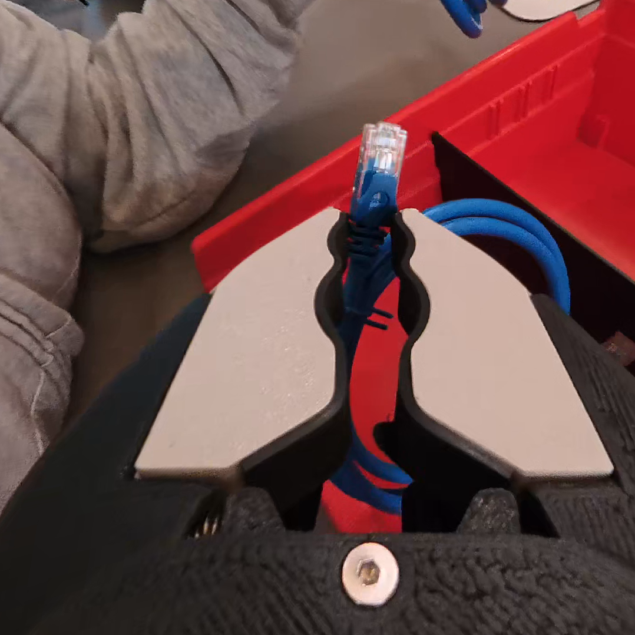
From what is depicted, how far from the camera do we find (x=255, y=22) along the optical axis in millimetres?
274

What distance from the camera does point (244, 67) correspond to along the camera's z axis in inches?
11.36

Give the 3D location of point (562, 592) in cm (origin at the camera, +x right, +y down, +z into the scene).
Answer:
(2.5, 2.7, 5.1)

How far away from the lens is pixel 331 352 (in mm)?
84

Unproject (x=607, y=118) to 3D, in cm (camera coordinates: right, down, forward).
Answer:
(19.7, -13.7, 28.2)

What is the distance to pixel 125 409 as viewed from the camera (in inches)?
3.13

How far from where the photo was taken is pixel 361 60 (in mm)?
407

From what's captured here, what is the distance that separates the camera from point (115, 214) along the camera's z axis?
0.314m

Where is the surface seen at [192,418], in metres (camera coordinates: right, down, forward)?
(-0.018, 0.014, 0.077)

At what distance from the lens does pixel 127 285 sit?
347mm

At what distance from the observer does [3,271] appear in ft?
0.794

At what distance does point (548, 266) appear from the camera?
0.153m
